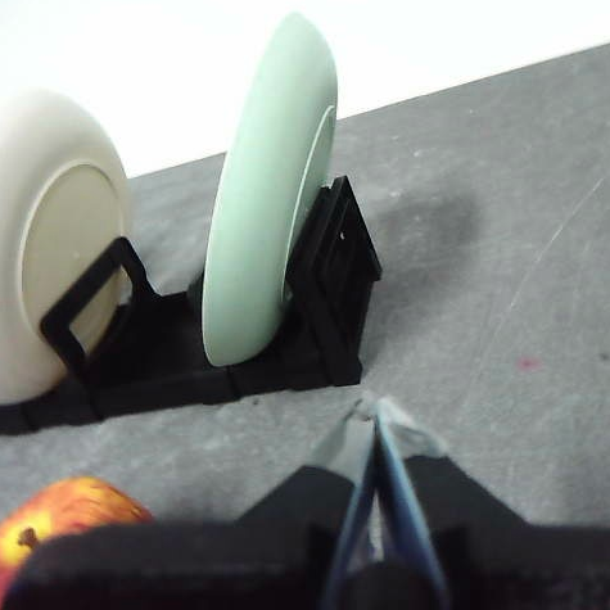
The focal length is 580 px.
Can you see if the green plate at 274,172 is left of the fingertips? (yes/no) Yes
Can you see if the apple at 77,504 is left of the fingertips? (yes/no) Yes
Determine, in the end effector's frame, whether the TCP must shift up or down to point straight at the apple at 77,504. To aim directly at the apple at 77,504, the end effector must shift, in its own frame, down.
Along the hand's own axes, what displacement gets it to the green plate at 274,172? The gripper should go 4.4cm to the left, 3.3cm up and 13.8cm forward.
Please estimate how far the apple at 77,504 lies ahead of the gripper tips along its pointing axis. About 6.5cm, forward only.
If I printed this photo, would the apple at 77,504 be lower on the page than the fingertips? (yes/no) Yes.
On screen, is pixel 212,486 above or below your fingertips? Pixel 212,486 appears below the fingertips in the picture.
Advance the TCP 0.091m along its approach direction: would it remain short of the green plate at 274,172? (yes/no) Yes
